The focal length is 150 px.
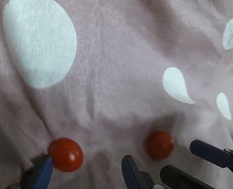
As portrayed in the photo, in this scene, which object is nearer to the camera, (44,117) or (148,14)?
(44,117)

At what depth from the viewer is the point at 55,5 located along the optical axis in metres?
0.097

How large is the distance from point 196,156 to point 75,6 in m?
0.215

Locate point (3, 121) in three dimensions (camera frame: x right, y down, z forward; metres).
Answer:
(-0.071, 0.015, 0.076)

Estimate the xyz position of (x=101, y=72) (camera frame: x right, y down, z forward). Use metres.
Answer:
(-0.013, -0.019, 0.131)

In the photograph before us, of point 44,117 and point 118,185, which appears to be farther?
point 118,185

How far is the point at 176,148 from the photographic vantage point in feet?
0.554

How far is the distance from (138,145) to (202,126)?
110 mm

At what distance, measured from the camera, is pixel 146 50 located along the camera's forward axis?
182mm

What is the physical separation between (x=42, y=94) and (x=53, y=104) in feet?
0.038

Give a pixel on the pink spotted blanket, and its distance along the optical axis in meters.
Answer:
(114,62), 0.143 meters

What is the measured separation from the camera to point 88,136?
0.128 m

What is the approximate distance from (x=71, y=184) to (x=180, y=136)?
140 millimetres

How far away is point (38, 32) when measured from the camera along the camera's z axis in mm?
90

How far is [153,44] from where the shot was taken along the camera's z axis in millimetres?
185

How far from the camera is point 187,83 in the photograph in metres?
0.243

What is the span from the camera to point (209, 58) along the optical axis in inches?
9.41

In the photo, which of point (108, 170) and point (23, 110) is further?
point (108, 170)
